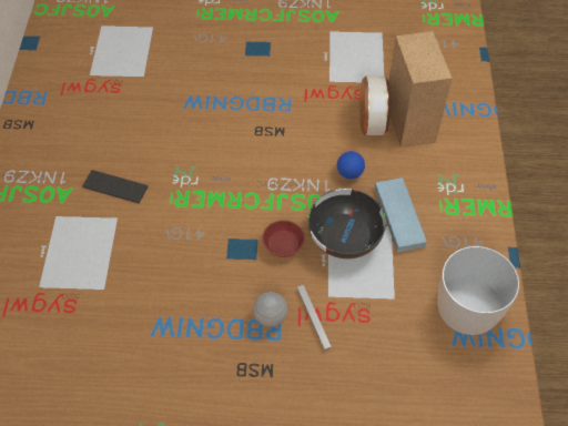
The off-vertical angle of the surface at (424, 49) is 90 degrees.
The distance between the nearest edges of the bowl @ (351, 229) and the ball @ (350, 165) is 3.8 centimetres.
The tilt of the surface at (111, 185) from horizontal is 0 degrees.
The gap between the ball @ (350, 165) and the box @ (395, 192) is 2.3 centimetres.
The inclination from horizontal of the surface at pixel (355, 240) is 0 degrees.
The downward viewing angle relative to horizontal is 56 degrees.
